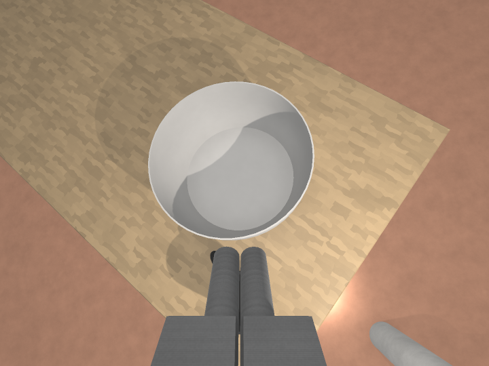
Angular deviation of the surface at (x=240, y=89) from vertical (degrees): 1
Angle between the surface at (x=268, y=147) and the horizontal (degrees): 0
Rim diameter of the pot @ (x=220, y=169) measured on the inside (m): 0.213
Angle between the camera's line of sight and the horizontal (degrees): 74
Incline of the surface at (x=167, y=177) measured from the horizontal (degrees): 83
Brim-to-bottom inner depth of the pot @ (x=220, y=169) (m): 0.101
